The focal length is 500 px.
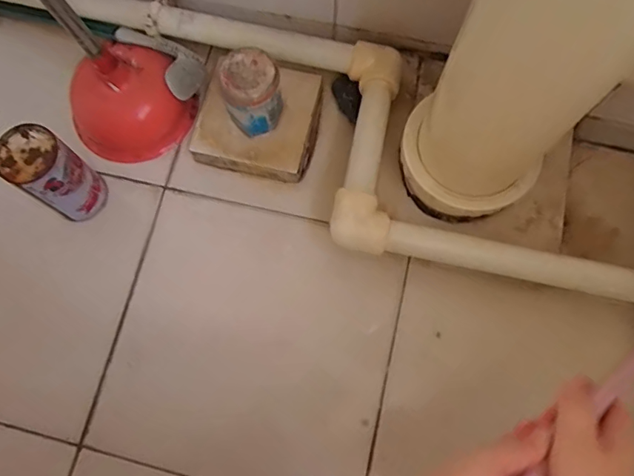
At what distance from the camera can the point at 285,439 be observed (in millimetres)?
783

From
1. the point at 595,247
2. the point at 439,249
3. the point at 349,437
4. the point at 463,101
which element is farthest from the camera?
the point at 349,437

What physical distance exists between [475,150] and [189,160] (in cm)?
33.5

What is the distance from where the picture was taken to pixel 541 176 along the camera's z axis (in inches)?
22.33

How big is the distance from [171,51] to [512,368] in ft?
1.688

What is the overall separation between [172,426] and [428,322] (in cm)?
40.0

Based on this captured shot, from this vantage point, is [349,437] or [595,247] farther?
[349,437]

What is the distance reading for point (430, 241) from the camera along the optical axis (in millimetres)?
505

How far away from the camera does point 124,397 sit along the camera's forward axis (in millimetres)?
656

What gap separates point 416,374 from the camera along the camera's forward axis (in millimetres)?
557

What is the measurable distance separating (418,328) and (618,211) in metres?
0.271

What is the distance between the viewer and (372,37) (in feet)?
1.982

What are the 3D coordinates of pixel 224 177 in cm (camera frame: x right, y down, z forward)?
(-11.3, -7.3, 61.0)

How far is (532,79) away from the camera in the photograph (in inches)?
13.12

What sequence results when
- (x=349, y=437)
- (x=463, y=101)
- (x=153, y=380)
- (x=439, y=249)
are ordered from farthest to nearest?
(x=349, y=437) > (x=153, y=380) > (x=439, y=249) > (x=463, y=101)

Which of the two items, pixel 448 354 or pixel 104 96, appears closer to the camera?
pixel 448 354

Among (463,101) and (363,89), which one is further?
(363,89)

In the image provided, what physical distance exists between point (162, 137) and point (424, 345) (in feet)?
1.286

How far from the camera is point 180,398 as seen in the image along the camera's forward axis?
70.6 cm

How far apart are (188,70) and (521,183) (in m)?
0.383

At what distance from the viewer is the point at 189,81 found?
0.585 meters

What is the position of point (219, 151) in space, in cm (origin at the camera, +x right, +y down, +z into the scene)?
(-11.3, -10.0, 57.9)

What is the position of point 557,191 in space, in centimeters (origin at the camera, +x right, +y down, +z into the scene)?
(26.2, -5.0, 56.3)
